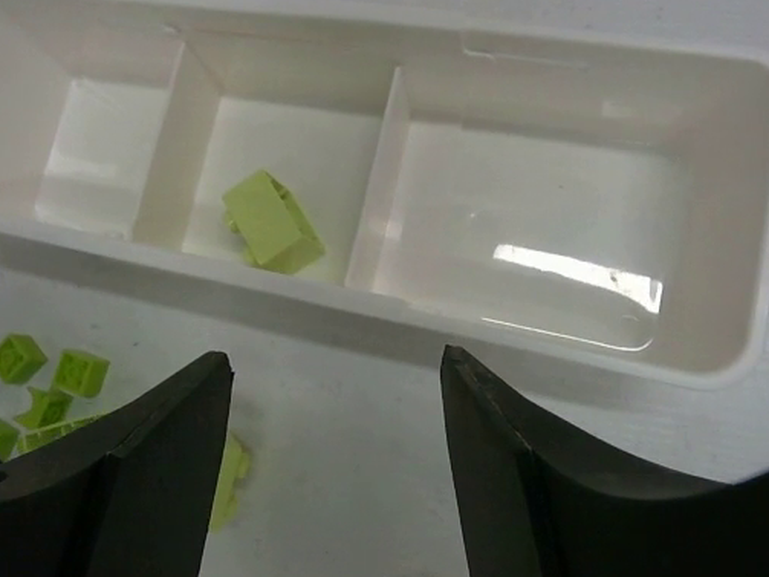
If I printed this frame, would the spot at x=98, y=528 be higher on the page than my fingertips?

no

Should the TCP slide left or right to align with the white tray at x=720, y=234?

right

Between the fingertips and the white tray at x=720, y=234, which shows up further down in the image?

the fingertips

